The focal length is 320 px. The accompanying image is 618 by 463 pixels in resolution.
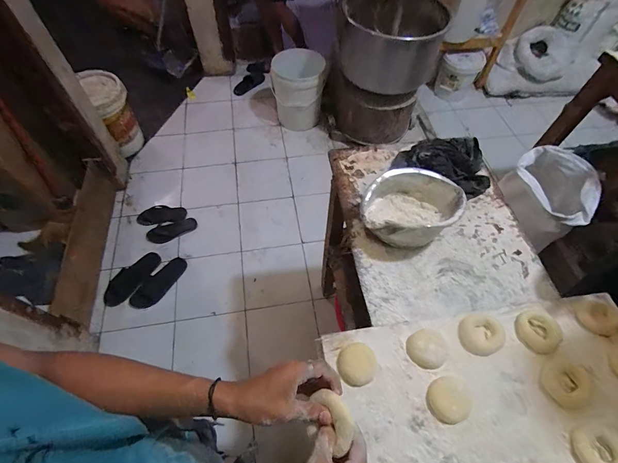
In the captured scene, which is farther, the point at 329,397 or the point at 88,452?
the point at 329,397

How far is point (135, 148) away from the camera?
1.792 m

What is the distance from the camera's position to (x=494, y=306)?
0.612 metres

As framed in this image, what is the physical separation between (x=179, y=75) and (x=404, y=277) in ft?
7.400

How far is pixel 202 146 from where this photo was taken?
6.190 ft

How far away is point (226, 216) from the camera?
1621 mm

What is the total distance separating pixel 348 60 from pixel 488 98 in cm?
116.1

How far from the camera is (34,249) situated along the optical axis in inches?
58.14

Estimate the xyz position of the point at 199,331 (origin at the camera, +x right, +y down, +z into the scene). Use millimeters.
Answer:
(-461, 419, 1342)

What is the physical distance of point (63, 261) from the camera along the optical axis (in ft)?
4.645

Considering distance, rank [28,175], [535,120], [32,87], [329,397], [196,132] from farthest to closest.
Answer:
[535,120], [196,132], [28,175], [32,87], [329,397]

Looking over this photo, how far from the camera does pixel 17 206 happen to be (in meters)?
1.430

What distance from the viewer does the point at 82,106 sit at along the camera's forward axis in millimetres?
1439

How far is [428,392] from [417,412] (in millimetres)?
35

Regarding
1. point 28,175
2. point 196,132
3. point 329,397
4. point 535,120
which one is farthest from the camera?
point 535,120

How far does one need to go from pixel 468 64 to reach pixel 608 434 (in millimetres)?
2177

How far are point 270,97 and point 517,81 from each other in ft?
5.780

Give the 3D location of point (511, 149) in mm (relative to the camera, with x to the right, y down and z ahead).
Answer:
(1341, -544, 2110)

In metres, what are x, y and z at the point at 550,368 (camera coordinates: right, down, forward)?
(0.406, 0.231, 0.536)

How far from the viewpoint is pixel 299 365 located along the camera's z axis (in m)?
0.380

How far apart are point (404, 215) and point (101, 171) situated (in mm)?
1485

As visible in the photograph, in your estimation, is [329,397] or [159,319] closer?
[329,397]
